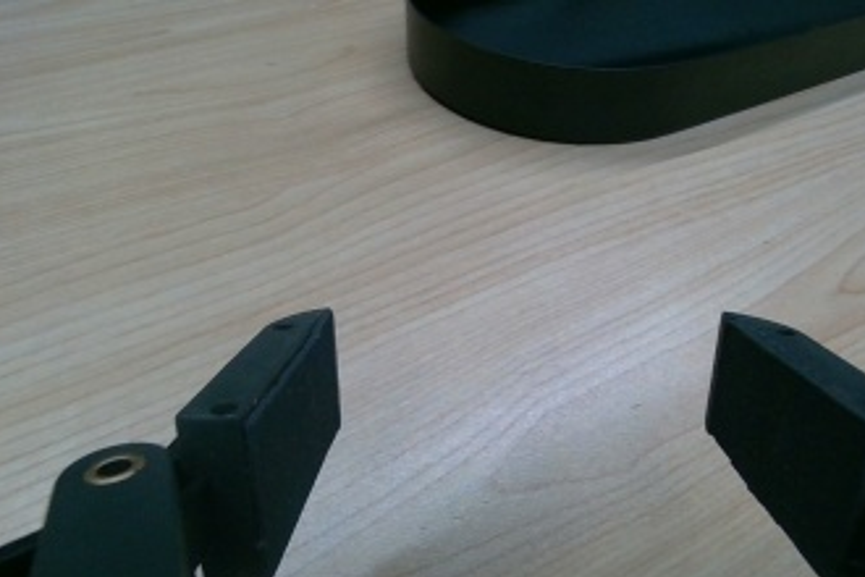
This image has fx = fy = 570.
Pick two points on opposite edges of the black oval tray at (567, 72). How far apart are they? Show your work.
Physical span ≈ 20.4 cm
Edge pixels: (415, 72), (853, 72)
Span in the image = 853 - 415 = 438 px
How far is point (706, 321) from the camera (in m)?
0.167
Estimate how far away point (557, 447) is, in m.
0.140
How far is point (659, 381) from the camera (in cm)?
15.3
